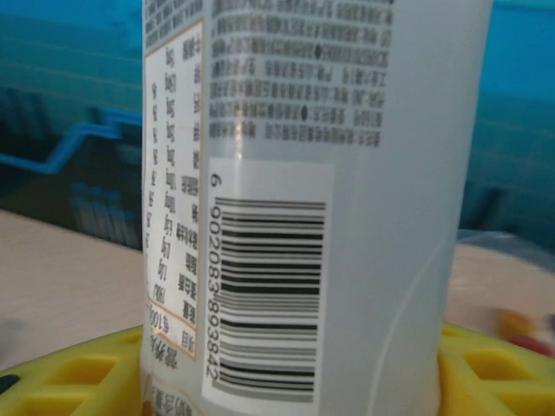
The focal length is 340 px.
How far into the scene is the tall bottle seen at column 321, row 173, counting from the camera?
5.1 centimeters

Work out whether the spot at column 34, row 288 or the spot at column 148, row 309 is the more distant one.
The spot at column 34, row 288

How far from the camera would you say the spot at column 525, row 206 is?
40.3 centimeters

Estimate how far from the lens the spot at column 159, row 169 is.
6.4 centimeters

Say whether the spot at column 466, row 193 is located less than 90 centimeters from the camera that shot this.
Yes

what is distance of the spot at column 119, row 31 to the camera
42.4 centimeters

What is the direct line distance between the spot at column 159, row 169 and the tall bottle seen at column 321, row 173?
3.2 centimeters

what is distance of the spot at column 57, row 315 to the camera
55.2 centimeters

